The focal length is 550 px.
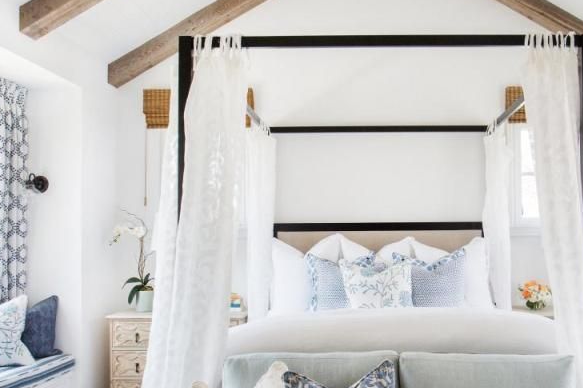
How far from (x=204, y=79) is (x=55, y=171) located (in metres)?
2.08

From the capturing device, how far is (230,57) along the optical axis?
90.3 inches

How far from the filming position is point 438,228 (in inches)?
151

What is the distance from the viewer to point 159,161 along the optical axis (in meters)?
4.33

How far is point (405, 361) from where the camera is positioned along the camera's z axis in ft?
6.36

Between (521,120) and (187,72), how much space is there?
2.70 meters

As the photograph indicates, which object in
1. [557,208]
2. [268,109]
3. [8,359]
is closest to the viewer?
[557,208]

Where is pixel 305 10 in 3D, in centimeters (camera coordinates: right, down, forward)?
(13, -142, 431)

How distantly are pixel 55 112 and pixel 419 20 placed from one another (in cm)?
268

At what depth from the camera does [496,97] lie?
4.03 meters

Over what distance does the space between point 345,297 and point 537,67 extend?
1736 mm

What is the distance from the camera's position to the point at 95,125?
13.3ft

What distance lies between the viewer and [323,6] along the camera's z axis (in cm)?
429

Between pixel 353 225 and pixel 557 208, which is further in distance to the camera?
pixel 353 225

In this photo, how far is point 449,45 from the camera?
2183 millimetres

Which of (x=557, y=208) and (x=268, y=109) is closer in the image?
(x=557, y=208)

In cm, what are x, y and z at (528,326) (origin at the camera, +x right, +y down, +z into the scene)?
(99, 55, 215)

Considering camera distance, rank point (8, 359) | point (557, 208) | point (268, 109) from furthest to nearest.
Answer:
point (268, 109)
point (8, 359)
point (557, 208)

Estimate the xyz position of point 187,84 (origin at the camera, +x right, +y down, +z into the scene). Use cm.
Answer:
(-41, -44, 232)

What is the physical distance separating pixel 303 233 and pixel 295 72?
4.08 ft

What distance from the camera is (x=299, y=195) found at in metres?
4.22

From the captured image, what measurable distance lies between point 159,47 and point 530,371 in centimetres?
339

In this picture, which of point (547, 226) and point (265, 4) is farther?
point (265, 4)
